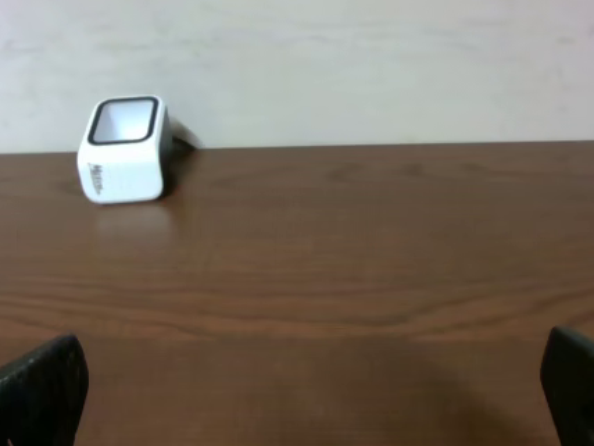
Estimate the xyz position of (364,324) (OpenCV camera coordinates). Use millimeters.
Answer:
(48, 72, 320)

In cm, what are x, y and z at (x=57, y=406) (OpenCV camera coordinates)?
(-4.5, 3.4, 8.5)

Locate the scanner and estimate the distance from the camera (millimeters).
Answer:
(124,149), 462 millimeters

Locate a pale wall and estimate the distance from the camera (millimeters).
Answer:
[423, 46], 512 millimeters

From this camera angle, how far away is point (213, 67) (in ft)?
1.79

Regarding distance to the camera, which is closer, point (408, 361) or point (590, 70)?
point (408, 361)

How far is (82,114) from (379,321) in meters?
0.48

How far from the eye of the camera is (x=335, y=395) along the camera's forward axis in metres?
0.27

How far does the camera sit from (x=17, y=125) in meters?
0.61

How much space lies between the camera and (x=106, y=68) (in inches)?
21.95

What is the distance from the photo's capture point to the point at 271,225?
435 millimetres

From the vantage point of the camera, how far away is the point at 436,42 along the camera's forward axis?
0.51m

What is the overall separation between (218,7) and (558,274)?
44.1cm

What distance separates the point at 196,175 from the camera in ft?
1.76

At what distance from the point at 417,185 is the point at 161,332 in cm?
29.9

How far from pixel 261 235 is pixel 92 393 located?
191 mm

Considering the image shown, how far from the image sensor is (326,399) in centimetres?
27.2

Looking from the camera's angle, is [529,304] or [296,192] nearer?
[529,304]

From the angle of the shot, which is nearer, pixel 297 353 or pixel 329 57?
pixel 297 353
